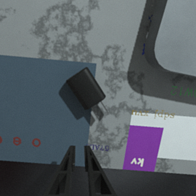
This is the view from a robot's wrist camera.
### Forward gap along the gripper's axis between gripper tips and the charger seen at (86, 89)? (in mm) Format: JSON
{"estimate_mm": 14}

